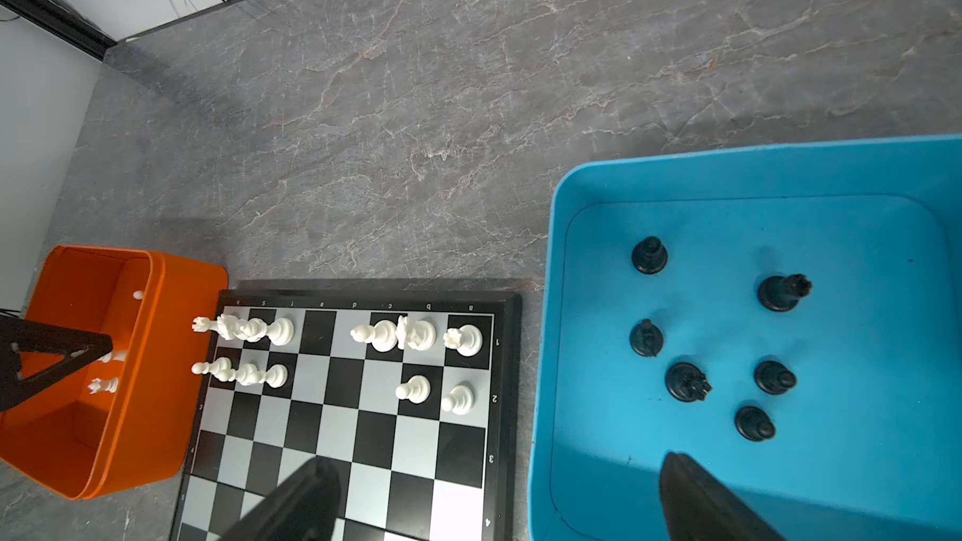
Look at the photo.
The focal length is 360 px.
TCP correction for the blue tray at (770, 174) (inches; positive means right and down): (+5.4, -1.9)
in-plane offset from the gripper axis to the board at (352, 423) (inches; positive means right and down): (-3.8, +4.4)
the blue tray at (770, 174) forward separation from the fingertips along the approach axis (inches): 4.4
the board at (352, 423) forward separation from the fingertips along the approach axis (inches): 4.5
